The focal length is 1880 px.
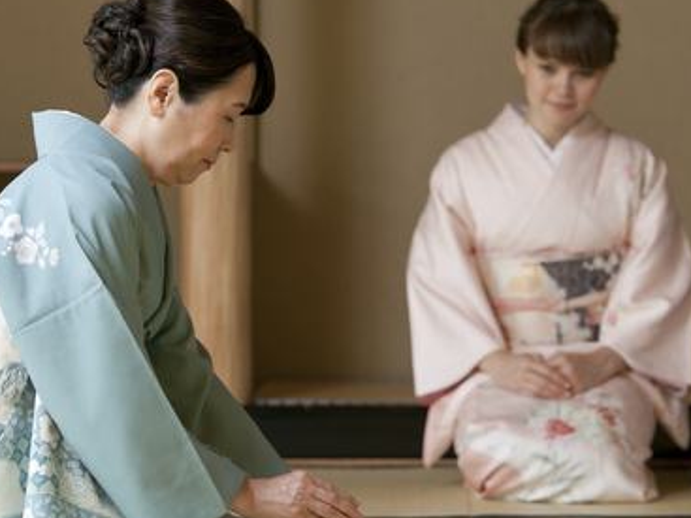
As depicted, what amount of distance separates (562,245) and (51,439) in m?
2.32

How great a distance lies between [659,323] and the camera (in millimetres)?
5092

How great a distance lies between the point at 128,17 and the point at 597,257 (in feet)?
7.42

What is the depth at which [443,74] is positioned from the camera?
6.38 metres

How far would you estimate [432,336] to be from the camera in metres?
5.18

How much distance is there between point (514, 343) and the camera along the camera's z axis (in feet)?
17.0

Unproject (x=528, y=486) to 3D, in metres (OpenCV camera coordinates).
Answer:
(0.47, 0.58, 4.79)

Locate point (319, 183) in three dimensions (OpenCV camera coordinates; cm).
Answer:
(-9, -26, 642)

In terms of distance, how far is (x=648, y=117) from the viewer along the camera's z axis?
6.36m

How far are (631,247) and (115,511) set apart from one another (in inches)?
94.6

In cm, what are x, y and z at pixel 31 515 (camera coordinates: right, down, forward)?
(-51, 42, 311)

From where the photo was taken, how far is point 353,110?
6397mm

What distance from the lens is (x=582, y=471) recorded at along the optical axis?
4.77m

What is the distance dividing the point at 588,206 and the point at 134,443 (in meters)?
2.37

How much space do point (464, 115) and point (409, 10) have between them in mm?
402

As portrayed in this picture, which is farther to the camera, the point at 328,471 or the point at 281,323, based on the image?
the point at 281,323

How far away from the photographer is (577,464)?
4.77 m

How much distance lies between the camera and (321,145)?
6403mm

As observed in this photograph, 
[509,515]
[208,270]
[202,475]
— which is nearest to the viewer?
[202,475]

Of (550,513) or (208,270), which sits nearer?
(550,513)

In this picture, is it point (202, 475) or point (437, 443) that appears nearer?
point (202, 475)

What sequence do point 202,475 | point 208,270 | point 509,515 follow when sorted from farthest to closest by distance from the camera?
point 208,270 → point 509,515 → point 202,475

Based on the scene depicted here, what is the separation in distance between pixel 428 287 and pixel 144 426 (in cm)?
221
